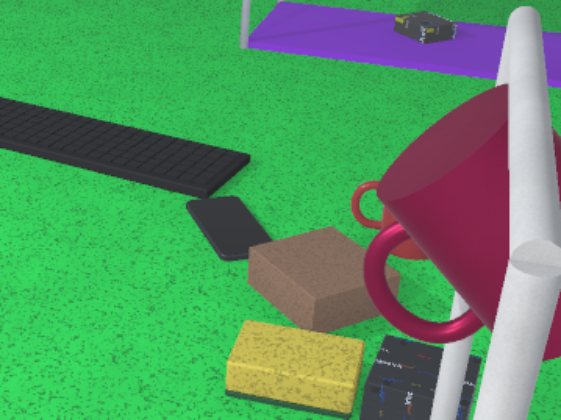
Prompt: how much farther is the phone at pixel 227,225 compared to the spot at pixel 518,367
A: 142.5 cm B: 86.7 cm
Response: B

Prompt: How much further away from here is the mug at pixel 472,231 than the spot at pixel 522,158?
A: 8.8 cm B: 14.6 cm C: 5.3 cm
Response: A

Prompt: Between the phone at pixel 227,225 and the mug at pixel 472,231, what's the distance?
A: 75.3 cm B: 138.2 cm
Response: A

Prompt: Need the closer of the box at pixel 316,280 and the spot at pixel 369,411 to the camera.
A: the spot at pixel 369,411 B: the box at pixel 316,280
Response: A

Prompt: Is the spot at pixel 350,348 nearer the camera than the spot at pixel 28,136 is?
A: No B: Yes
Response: B

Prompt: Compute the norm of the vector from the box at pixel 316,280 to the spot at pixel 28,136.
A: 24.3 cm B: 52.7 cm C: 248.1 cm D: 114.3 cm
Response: B

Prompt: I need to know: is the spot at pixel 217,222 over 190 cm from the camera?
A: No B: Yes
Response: A

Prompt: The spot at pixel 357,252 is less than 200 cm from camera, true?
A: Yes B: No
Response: A

